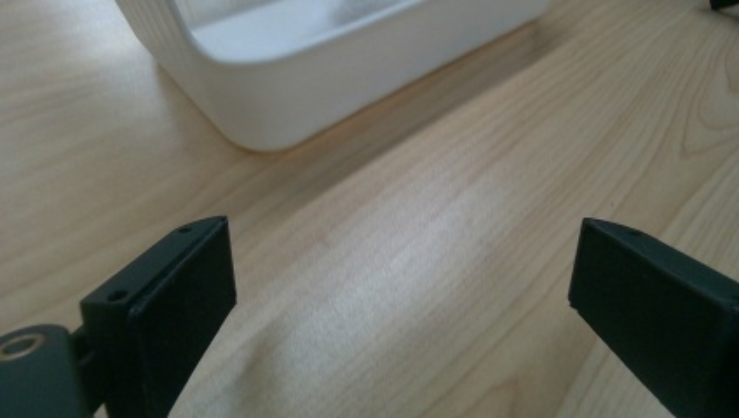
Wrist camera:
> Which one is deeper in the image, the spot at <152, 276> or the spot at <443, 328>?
The spot at <443, 328>
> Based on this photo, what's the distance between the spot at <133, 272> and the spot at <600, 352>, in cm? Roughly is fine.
About 13 cm
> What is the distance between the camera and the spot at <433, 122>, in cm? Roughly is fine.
About 18 cm
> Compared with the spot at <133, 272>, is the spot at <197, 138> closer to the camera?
No
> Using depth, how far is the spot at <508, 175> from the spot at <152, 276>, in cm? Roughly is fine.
About 14 cm
